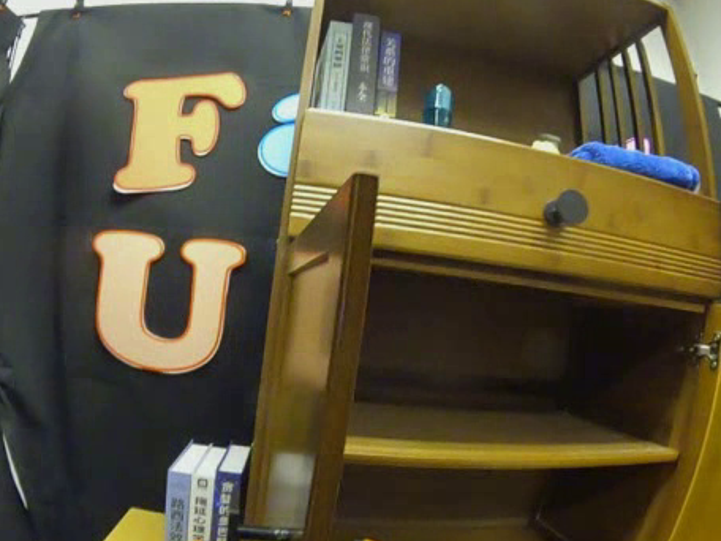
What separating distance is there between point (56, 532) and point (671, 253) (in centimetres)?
138.1

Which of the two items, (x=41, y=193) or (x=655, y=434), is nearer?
(x=655, y=434)

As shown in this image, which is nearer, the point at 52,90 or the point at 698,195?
the point at 698,195

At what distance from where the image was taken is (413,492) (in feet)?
2.632

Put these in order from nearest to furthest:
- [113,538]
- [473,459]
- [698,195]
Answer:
[473,459] < [698,195] < [113,538]

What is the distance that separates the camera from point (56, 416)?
3.056 ft

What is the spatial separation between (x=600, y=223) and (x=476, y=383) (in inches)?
16.33

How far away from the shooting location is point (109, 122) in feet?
3.200

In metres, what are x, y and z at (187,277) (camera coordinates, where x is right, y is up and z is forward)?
(-0.347, -0.014, 0.974)

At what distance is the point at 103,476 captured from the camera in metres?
0.950

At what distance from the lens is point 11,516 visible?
801 mm

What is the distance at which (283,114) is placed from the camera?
1024mm

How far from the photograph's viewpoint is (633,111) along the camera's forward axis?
75.8 cm

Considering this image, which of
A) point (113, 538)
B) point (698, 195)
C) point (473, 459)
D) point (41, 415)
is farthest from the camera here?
point (41, 415)

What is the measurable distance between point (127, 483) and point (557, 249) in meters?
1.022

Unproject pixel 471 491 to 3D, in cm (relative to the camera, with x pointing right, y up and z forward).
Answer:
(21.2, -44.2, 81.6)

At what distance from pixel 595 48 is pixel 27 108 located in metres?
1.226

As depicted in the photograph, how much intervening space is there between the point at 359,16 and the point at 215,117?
0.440 meters

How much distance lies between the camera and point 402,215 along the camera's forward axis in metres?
0.493

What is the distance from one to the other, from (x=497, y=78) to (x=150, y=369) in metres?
0.976

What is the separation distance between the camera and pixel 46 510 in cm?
89.7

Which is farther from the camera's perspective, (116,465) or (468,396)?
(116,465)

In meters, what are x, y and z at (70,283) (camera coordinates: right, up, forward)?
(-0.615, -0.026, 0.951)
